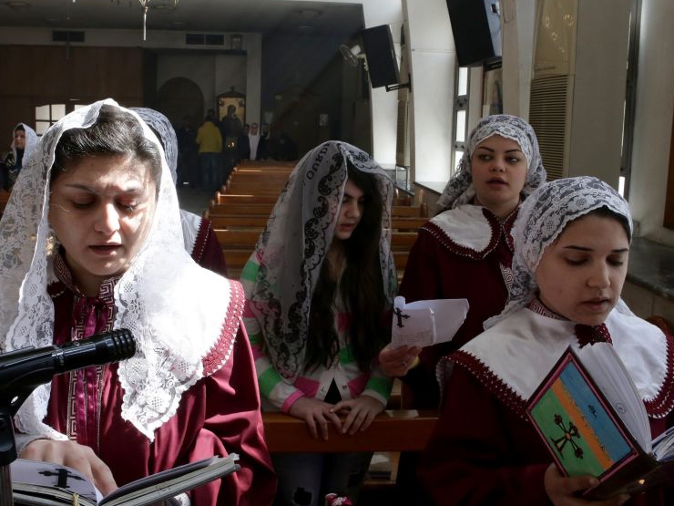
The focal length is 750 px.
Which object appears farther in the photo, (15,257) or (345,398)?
(345,398)

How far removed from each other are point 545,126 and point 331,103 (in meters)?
15.5

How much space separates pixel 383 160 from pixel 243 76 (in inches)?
267

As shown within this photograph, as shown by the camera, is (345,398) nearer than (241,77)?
Yes

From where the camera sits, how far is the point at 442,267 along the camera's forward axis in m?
2.56

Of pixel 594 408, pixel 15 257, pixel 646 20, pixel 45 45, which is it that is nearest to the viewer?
pixel 594 408

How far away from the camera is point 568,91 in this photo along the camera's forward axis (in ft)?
13.2

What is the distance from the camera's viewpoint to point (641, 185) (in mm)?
4494

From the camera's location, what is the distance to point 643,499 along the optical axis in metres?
1.50

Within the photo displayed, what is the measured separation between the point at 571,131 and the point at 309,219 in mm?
2297

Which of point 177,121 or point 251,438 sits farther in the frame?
point 177,121

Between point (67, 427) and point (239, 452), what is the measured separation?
325 mm

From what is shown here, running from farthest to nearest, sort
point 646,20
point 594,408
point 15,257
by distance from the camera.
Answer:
point 646,20 > point 15,257 > point 594,408

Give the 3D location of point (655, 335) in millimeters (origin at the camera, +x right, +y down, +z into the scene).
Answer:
(716, 186, 1695)

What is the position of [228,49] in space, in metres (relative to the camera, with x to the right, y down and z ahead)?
(-2.56, -4.78, 17.70)

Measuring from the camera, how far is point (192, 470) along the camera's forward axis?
3.75 ft

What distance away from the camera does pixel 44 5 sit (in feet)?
44.7

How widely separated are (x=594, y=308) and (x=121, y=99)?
17.5 metres

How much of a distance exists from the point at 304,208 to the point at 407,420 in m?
0.69

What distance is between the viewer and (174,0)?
11269mm

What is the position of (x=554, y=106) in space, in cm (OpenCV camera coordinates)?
(121, -82, 419)

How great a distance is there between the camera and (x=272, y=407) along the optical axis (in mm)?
2224

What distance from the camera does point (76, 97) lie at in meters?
17.8
